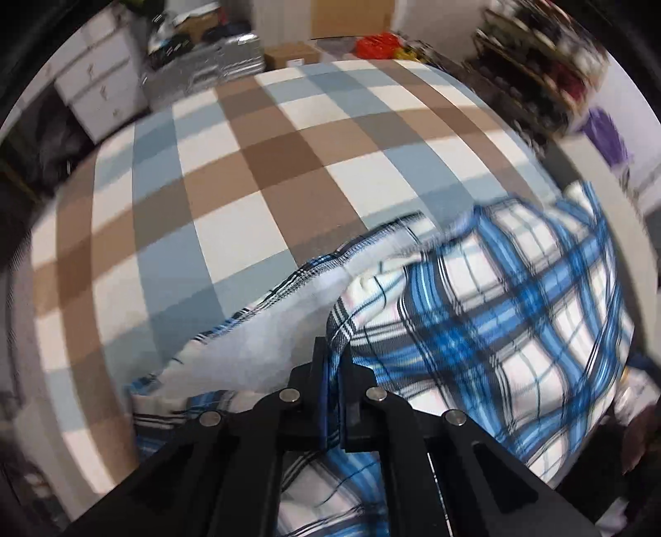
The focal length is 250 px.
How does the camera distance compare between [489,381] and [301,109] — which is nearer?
[489,381]

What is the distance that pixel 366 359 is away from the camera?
12.7cm

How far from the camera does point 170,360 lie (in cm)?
11.6

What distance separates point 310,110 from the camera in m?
0.20

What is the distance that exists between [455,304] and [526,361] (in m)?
0.07

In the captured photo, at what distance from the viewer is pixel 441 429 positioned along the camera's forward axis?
0.209ft

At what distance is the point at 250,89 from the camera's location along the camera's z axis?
0.672 feet

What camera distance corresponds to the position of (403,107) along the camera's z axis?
0.22m

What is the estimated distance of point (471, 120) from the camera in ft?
0.76

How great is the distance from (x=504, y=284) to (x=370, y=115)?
188 millimetres

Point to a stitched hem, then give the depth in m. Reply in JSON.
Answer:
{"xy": [331, 260], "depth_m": 0.143}

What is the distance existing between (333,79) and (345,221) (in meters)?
0.21

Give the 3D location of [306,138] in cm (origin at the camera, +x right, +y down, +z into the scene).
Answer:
(-2.0, -11.7, 18.1)

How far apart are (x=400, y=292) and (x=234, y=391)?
0.10 m

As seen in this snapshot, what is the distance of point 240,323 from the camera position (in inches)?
4.98

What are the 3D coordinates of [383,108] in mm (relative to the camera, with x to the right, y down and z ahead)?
(53, -177, 210)

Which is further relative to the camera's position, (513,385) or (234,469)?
(513,385)

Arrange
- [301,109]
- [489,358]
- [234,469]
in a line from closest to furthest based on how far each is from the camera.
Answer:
[234,469], [489,358], [301,109]

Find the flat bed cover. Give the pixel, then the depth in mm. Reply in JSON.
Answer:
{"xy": [231, 174], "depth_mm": 162}
